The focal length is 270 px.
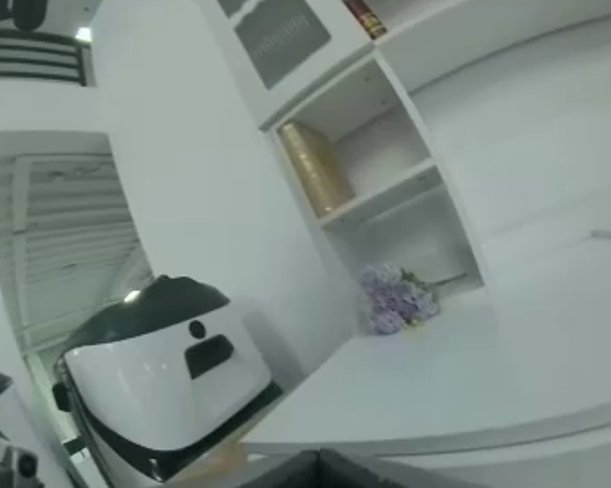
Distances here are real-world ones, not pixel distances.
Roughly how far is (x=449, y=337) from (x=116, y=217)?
3528mm

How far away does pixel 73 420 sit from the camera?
0.637 m

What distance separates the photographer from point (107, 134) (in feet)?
5.325

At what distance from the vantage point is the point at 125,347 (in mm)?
541

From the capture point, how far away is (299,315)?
0.932m

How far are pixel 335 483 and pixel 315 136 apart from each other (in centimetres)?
68.9

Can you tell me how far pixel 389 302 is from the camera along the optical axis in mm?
461

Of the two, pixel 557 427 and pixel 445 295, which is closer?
pixel 557 427

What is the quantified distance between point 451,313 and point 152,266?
4.907 ft

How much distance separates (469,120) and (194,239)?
1.103 metres

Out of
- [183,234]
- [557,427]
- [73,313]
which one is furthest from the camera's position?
[73,313]

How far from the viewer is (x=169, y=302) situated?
2.195ft

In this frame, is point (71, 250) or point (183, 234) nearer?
point (183, 234)

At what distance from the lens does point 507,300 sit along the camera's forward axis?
34.1 cm

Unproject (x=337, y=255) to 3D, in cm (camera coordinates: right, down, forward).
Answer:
(6.7, 2.4, 58.6)

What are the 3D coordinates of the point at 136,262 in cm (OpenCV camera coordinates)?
(-263.7, 18.6, 396.0)

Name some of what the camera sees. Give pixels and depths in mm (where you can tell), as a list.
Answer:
- desk [610,331]
- flowers [394,293]: 459 mm
- white machine [165,358]: 575 mm

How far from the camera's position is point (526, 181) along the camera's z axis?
0.555 m
